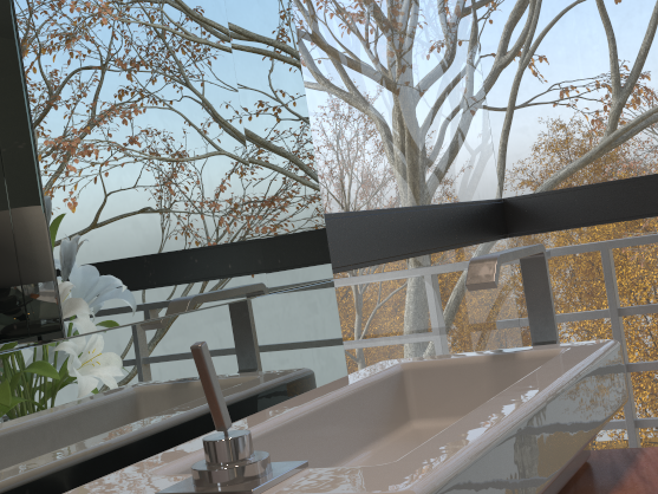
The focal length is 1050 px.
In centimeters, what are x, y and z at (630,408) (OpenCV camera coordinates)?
(183, 98, 633)

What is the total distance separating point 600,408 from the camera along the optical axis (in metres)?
1.22

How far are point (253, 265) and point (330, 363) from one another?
0.26 metres

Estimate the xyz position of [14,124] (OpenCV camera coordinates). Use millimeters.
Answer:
(-300, -116, 1002)

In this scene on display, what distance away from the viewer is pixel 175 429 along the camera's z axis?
45.6 inches

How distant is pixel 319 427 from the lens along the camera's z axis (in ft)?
3.96

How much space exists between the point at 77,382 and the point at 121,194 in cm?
20

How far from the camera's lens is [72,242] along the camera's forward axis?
1020mm

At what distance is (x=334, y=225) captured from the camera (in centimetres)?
163

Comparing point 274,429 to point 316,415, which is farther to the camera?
point 316,415

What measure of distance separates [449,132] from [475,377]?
297 cm

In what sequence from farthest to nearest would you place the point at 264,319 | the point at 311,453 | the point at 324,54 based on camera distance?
the point at 324,54 → the point at 264,319 → the point at 311,453

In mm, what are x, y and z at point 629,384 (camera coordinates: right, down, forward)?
(1903, 873, 6626)

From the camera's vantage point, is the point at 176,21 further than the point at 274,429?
Yes

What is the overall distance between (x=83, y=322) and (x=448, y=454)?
0.40 meters

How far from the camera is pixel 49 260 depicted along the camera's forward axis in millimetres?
994

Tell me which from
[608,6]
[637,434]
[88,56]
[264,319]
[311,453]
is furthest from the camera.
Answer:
[637,434]

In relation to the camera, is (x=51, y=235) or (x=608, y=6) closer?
(x=51, y=235)

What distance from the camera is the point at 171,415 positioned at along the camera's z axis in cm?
116

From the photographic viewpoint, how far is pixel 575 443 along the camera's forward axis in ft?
3.61

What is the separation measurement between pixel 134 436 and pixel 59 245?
0.74 feet

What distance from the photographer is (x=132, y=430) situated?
109 cm

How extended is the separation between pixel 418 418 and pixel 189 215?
1.51 feet
